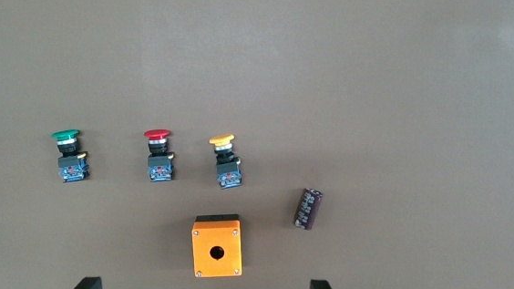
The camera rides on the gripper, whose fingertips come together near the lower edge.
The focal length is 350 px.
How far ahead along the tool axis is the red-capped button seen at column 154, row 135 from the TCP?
roughly 38.2 centimetres
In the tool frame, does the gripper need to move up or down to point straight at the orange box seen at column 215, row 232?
down
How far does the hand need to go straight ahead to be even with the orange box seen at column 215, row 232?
roughly 35.3 centimetres
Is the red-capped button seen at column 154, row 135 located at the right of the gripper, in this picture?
no
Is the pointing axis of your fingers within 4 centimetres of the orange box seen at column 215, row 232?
no
